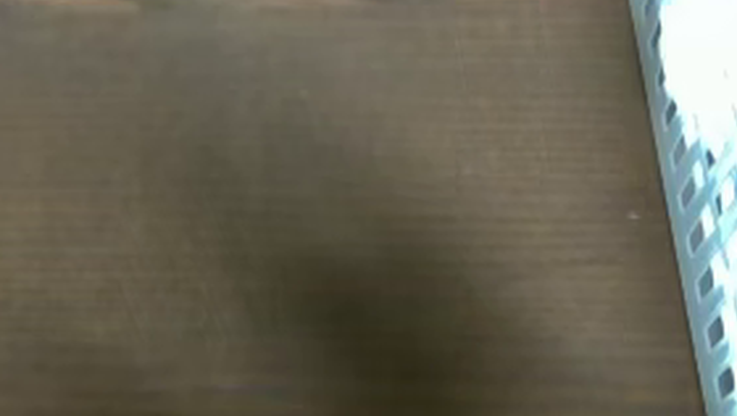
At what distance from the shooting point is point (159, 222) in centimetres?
24.5

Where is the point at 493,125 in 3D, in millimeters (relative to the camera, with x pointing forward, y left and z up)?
(268, -37, 24)

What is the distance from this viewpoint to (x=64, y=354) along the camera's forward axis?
0.22 metres

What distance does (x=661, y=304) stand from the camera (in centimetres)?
24.1

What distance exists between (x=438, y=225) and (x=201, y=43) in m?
0.10

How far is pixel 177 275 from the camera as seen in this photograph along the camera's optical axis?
237 mm

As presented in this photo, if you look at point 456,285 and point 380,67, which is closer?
point 456,285

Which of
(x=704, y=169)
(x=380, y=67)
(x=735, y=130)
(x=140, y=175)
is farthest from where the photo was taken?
(x=380, y=67)

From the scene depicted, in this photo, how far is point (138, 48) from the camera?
277mm

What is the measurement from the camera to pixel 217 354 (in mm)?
226

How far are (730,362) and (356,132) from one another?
12.1cm

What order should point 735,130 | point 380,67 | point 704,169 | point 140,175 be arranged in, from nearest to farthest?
point 735,130 → point 704,169 → point 140,175 → point 380,67

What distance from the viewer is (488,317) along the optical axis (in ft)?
0.77

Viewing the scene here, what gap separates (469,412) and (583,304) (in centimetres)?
4.5

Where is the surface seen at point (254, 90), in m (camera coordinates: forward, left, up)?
(0.270, 0.036, 0.036)

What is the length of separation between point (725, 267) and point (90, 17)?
8.09 inches

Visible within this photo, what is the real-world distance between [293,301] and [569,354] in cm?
7.6

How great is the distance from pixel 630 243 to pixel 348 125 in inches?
3.51

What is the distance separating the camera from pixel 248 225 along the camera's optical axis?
246 millimetres

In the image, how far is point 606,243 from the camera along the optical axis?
0.25 metres

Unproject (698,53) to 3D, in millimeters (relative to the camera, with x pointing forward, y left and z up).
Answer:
(233, -84, 39)

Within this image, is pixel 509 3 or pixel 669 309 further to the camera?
pixel 509 3
